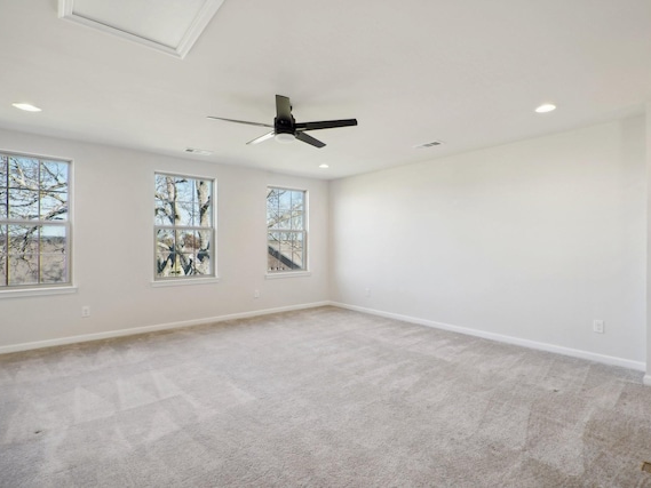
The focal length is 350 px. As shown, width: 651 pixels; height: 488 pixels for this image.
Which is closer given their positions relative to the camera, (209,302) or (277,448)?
(277,448)

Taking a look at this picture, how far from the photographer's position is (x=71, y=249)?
436cm

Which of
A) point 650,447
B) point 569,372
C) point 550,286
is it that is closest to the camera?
point 650,447

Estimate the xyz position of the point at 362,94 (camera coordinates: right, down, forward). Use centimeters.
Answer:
(31, -125, 288)

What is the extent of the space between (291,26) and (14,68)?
6.93ft

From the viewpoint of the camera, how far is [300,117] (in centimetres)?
341

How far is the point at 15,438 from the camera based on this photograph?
2261 mm

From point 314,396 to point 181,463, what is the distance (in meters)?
1.10

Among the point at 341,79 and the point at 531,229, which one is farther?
the point at 531,229

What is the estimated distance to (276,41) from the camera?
2151mm

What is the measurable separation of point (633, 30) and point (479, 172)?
2.58 metres

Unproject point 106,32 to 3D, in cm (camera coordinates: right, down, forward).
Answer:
(-127, -124, 207)

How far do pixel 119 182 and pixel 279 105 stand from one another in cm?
298

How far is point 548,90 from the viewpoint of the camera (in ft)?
9.02

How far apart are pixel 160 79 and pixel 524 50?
8.49ft

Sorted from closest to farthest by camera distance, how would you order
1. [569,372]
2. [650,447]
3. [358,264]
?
[650,447] < [569,372] < [358,264]

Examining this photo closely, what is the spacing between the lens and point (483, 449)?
2045 millimetres

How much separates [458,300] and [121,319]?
179 inches

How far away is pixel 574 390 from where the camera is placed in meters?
2.82

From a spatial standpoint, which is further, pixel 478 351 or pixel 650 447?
pixel 478 351

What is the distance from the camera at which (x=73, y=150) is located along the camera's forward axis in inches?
172

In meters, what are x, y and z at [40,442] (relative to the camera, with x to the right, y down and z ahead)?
(-1.76, 1.23, 2.21)

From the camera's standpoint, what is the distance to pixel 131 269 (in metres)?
4.75
